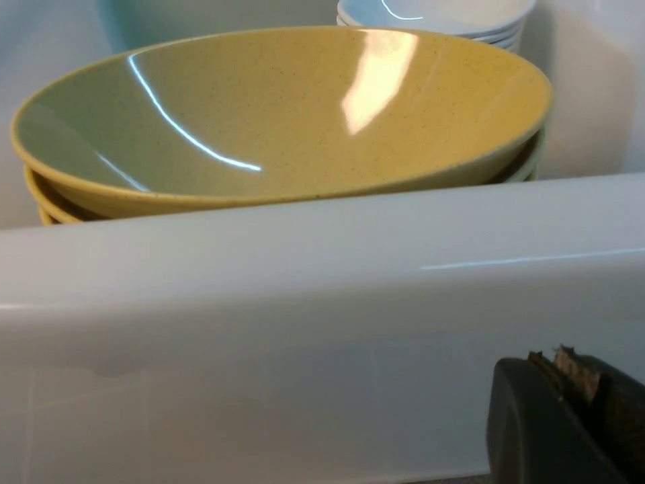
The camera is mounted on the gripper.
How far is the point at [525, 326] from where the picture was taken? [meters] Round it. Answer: 0.13 m.
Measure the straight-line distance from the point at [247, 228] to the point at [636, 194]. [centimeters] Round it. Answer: 8 cm.
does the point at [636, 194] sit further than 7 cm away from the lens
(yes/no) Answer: Yes.
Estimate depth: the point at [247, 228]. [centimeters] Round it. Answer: 13 cm.
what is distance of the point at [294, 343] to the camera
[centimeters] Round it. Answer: 12 cm.
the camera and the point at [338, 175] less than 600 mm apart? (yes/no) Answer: Yes.
